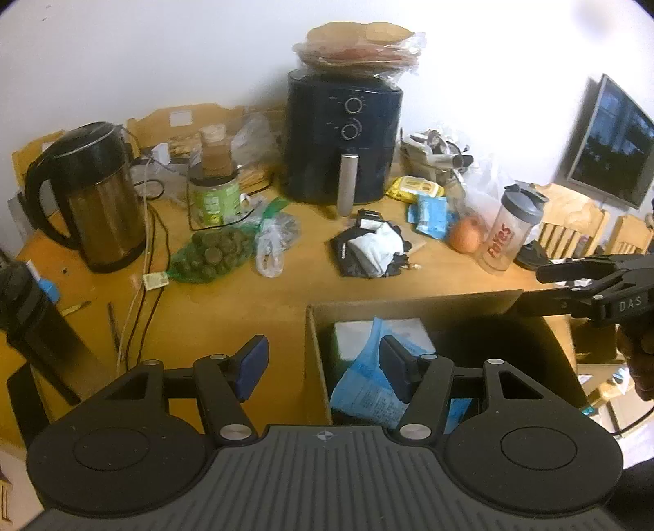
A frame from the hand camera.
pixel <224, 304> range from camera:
44.1 centimetres
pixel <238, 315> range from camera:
43.2 centimetres
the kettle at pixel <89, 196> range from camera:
36.2 centimetres
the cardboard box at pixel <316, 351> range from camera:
22.0 centimetres
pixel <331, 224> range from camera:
60.6 centimetres
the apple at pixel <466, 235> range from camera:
56.0 centimetres
